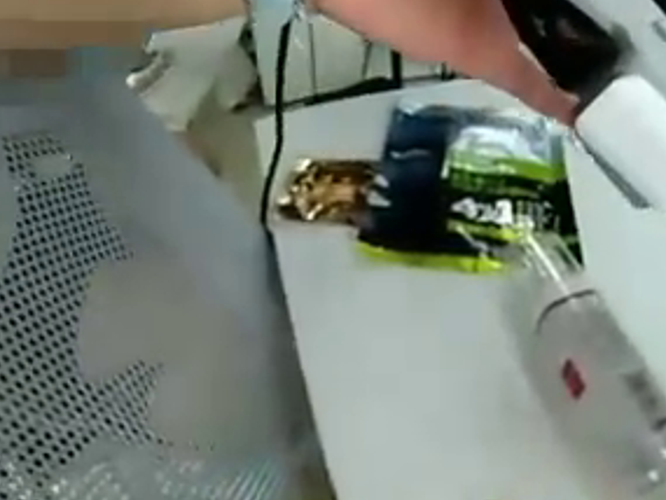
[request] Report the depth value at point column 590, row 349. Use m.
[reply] 0.17 meters
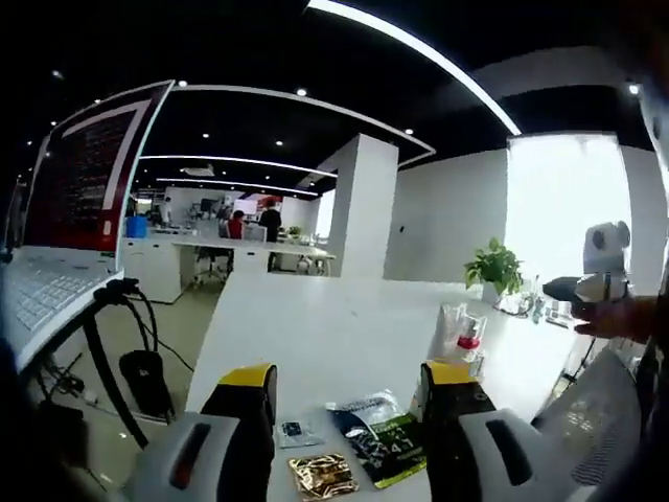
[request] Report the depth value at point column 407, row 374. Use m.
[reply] 0.39 meters
